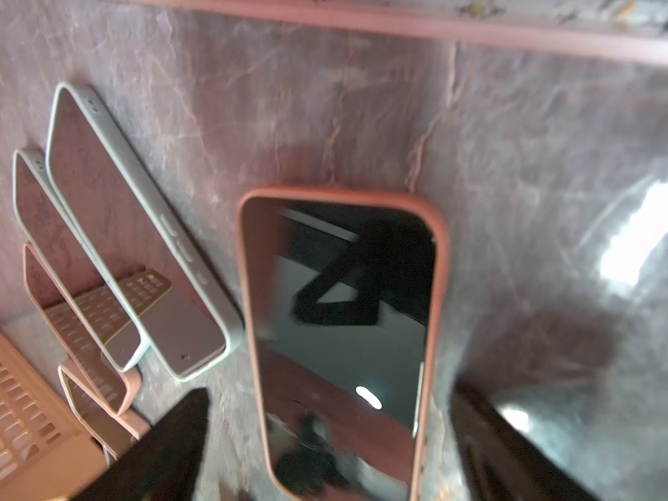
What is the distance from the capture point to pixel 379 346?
0.322ft

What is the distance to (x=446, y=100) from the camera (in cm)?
7.5

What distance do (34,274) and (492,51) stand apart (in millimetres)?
360

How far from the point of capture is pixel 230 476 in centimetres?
20.6

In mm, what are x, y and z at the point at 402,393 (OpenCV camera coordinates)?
(24, 46, 100)

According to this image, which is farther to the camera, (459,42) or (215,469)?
(215,469)

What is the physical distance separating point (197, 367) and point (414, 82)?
16.3 cm

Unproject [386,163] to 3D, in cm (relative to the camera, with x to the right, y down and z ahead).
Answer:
(1.6, -2.5, 8.6)

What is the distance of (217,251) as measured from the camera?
0.445ft

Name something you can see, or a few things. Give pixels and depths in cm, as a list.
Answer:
- pink-cased phone (342,325): 10.3 cm

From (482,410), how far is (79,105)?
206mm

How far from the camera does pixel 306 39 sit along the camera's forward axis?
8.6 centimetres

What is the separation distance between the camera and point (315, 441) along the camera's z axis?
5.23 inches

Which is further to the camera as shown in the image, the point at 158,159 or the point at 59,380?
the point at 59,380

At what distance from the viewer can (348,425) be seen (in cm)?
11.9

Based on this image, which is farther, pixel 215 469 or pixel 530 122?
pixel 215 469

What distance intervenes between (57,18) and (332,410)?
0.222m

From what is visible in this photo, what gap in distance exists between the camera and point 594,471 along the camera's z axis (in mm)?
87
